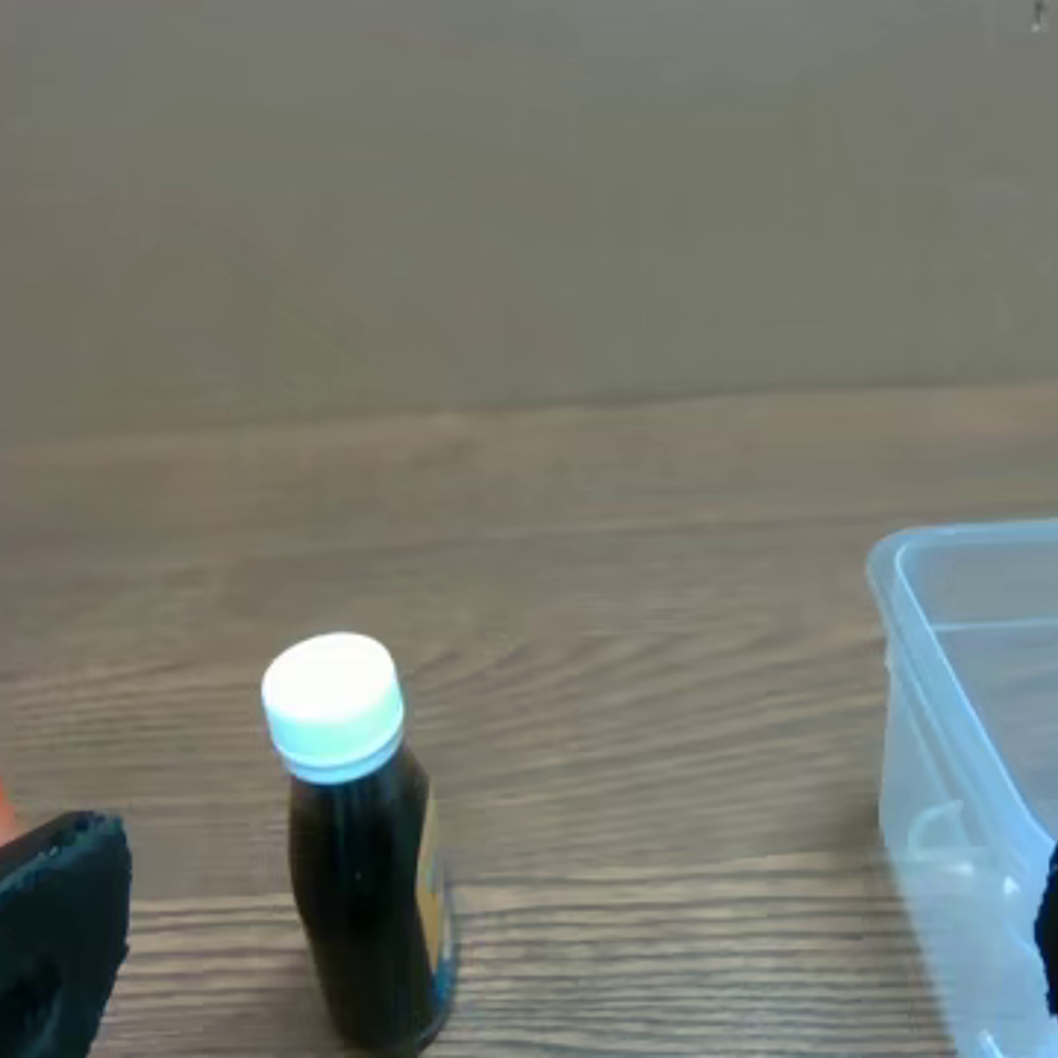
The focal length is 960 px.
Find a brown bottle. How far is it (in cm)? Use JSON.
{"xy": [365, 871], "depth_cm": 21.5}
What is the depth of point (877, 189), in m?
0.565
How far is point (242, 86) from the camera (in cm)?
52.5
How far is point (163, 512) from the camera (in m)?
0.520
